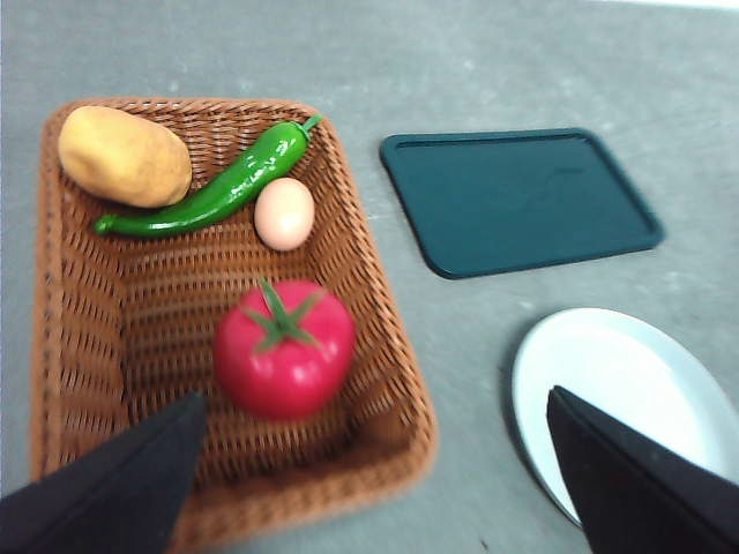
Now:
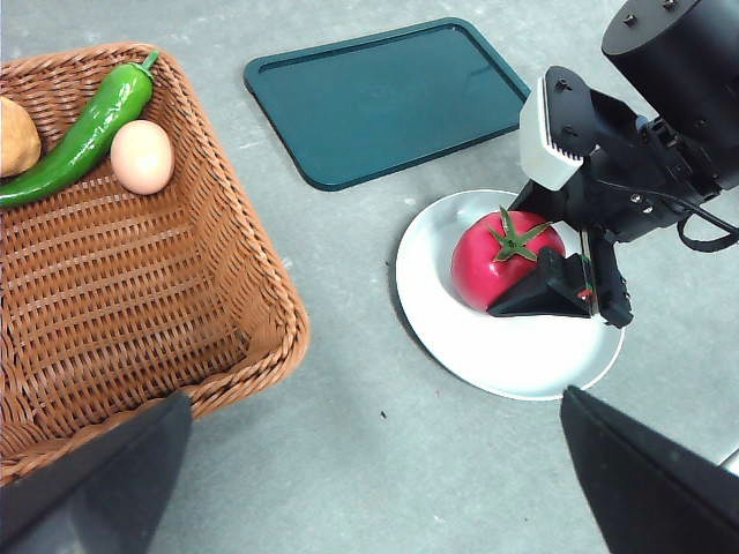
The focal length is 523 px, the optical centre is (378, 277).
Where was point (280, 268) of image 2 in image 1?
[413, 361]
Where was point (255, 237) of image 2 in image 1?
[391, 321]
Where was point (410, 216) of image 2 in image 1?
[527, 321]
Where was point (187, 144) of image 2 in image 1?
[330, 210]
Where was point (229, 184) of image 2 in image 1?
[371, 260]
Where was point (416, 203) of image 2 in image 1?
[533, 308]
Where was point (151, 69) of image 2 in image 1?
[309, 132]
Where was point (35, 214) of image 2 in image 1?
[168, 248]
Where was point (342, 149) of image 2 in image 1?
[466, 239]
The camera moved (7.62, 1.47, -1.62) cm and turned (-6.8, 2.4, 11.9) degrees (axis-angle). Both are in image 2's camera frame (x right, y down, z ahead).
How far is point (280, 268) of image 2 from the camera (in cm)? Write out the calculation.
Match in image 1: (413, 361)
Lens distortion: small
With the camera's turn undone = (413, 361) rotated by (6.8, -2.4, -11.9) degrees = (401, 292)
Shift in x = 401 - 280 = 121 px
Pixels from centre = 401 - 378 = 23 px
Depth = (focal length * move right - pixels from centre * move ahead) / shift = (523 * 7.62 - 23 * (-1.62)) / 121 = (3985.26 - (-37.26)) / 121 = 4022.52 / 121 = 33.2 cm
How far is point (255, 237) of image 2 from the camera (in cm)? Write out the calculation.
Match in image 1: (391, 321)
Lens distortion: small
With the camera's turn undone = (391, 321) rotated by (6.8, -2.4, -11.9) degrees = (372, 258)
Shift in x = 372 - 255 = 117 px
Pixels from centre = 372 - 378 = -6 px
Depth = (focal length * move right - pixels from centre * move ahead) / shift = (523 * 7.62 - (-6) * (-1.62)) / 117 = (3985.26 - 9.72) / 117 = 3975.54 / 117 = 34.0 cm
